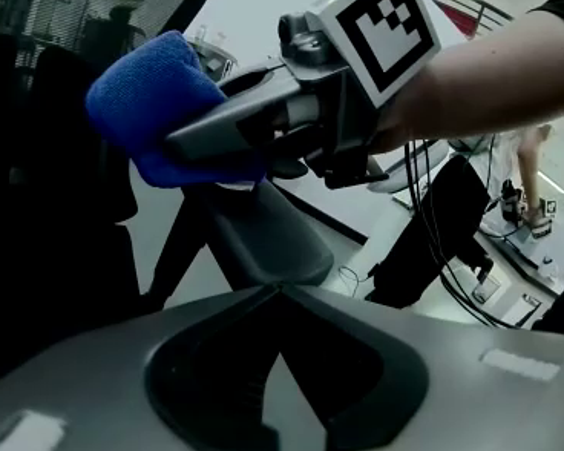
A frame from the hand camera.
Measured from the camera, the cloth at column 157, row 109 is 0.13 metres away.
Weighing the surface at column 328, row 206 against the surface at column 172, row 85 for camera distance, the nearer is the surface at column 172, row 85.
Of the surface at column 357, row 230 and the surface at column 149, row 203, the lower depth value goes to the surface at column 149, row 203.
Comparing the surface at column 402, row 32 and the surface at column 373, row 226, the smaller distance from the camera belongs to the surface at column 402, row 32.
The 3D distance between the cloth at column 157, row 109 and the surface at column 402, row 32 comes to 0.16 metres.
Relative to the camera, the surface at column 459, row 19 sits at a depth of 2.18 metres.
